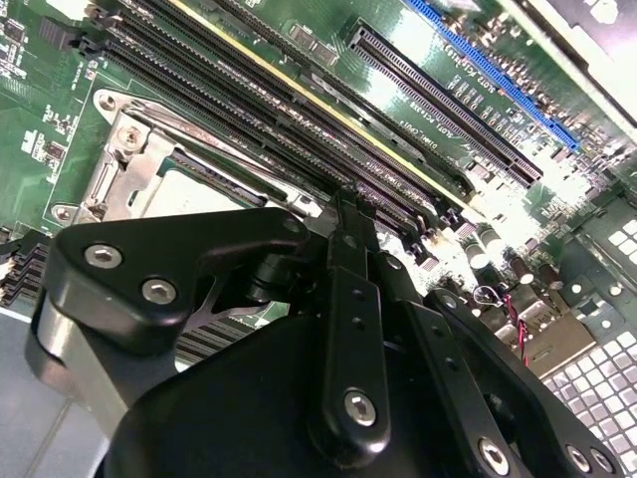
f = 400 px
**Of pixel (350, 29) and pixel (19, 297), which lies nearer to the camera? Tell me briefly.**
Pretty sure it's pixel (350, 29).

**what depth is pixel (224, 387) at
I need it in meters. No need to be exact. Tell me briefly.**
That's 0.06 m.

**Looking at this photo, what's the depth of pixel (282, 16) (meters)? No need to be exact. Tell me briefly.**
Estimated at 0.13 m.

